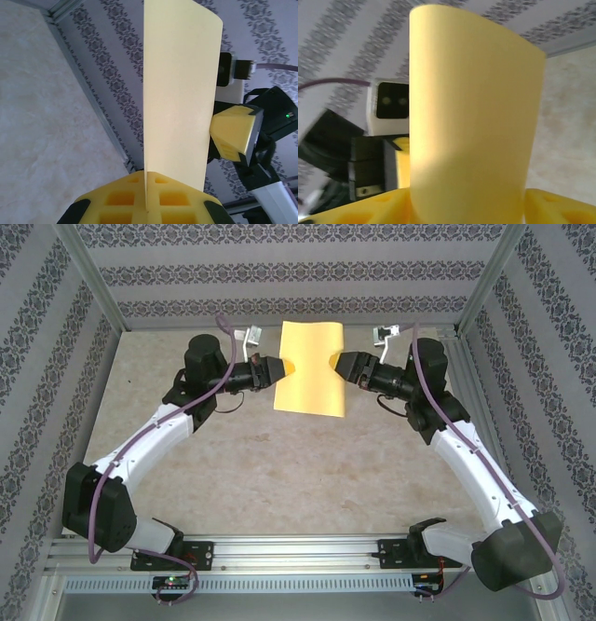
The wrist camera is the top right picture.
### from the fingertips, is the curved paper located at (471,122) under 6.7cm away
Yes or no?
Yes.

